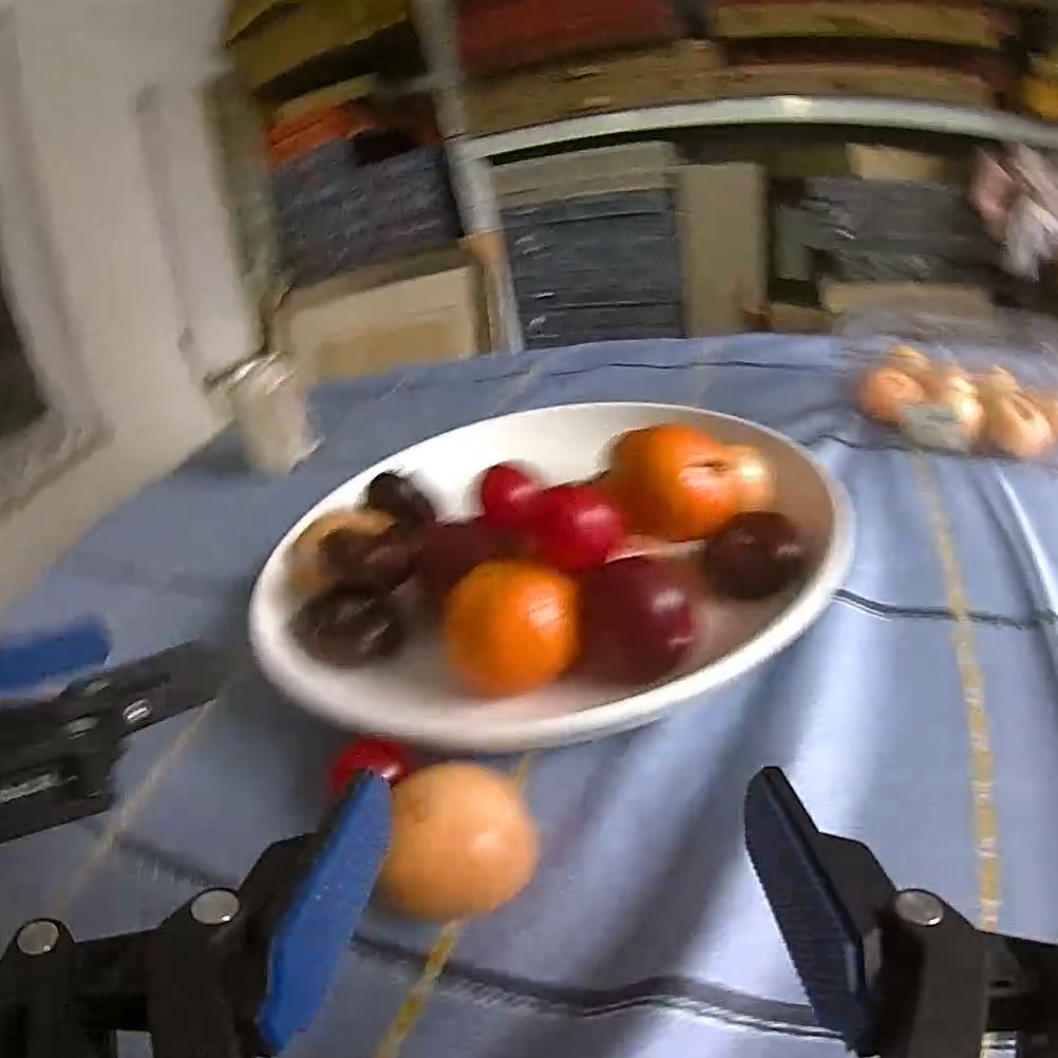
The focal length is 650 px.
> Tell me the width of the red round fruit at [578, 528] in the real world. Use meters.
approx. 0.03 m
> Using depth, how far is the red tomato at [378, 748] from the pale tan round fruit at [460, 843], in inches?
approx. 2 in
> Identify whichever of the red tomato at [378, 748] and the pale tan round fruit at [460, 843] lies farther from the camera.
the red tomato
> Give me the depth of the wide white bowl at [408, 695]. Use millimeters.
approx. 235 mm
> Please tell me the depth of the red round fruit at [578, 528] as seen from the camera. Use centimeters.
approx. 21 cm
